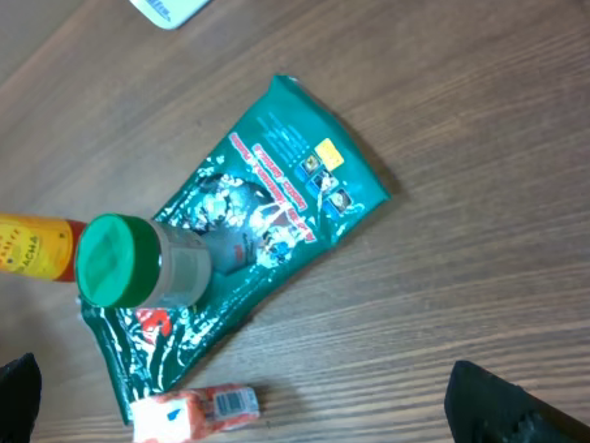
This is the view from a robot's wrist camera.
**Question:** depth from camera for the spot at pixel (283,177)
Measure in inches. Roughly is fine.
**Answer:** 12 inches

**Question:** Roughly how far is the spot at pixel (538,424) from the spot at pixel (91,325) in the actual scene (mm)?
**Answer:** 391 millimetres

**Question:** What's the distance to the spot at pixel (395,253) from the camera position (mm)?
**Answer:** 278 millimetres

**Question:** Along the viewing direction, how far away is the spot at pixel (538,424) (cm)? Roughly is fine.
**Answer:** 7 centimetres

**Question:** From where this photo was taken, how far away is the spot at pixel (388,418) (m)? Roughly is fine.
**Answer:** 0.26 metres

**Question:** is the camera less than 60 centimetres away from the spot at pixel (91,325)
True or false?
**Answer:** True

